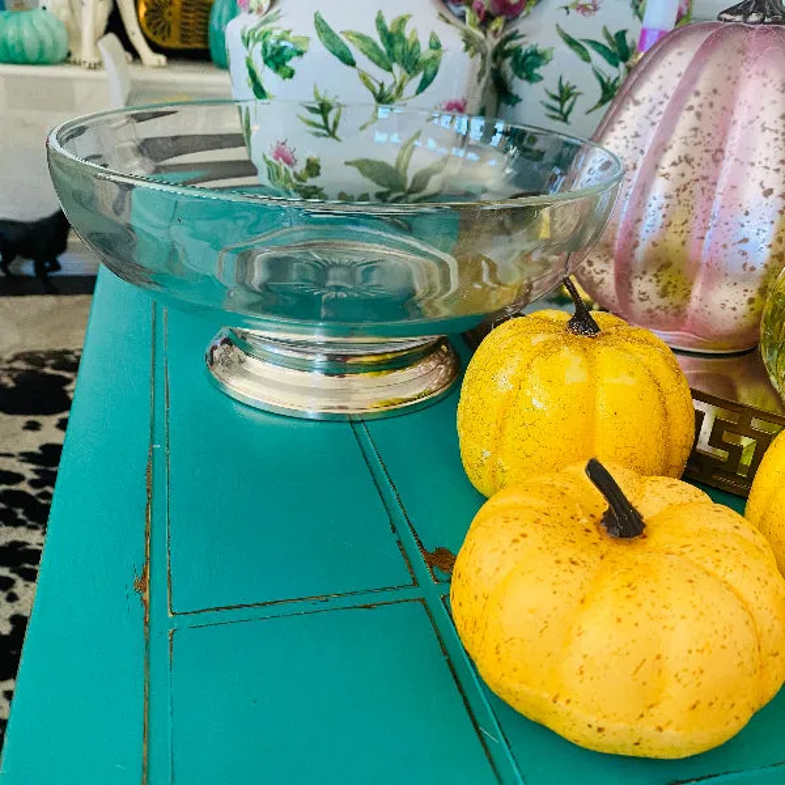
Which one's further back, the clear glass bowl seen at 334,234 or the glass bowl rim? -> the clear glass bowl
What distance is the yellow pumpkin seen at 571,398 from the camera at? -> 47.6 cm
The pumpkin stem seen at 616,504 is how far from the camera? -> 40.4 cm
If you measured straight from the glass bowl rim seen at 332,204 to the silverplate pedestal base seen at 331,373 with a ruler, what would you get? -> 11.9 cm
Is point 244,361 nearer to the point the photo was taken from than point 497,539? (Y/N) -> N
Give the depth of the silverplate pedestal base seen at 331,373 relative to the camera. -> 57.0 cm
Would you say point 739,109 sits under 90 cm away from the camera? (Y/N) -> Y
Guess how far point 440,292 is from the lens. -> 54.3 cm
